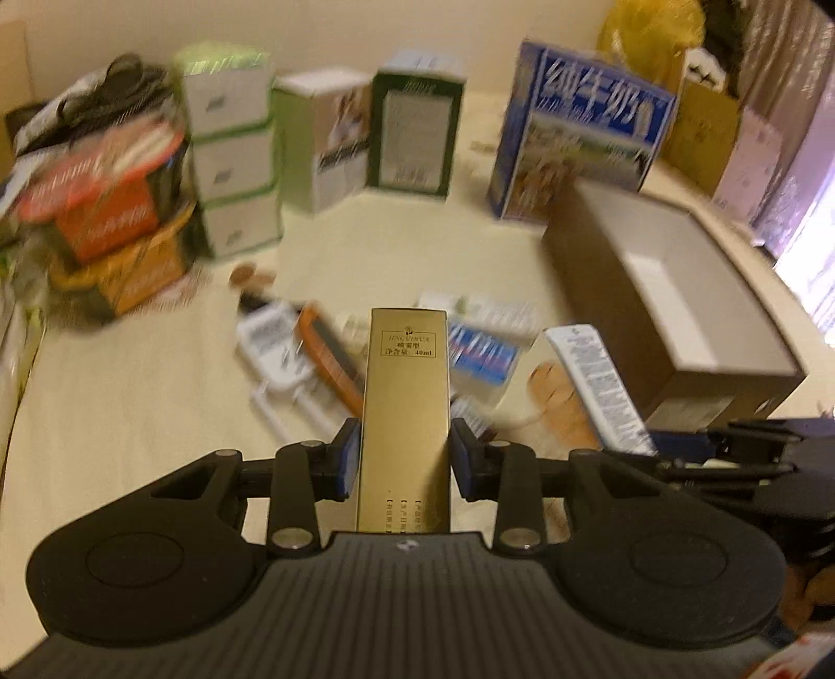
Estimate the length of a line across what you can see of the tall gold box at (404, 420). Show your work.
Physical span ≈ 3.3 cm
Edge pixels: (363, 420), (449, 420)
Apparent span = 449 - 363 = 86 px
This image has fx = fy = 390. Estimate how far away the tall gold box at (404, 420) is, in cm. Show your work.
Distance = focal length * physical span / apparent span = 390 * 3.3 / 86 = 15.0 cm
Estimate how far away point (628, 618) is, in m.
0.037
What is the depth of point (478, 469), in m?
0.102
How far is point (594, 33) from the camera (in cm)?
100.7
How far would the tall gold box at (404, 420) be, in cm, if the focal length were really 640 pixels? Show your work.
Distance = focal length * physical span / apparent span = 640 * 3.3 / 86 = 24.6 cm
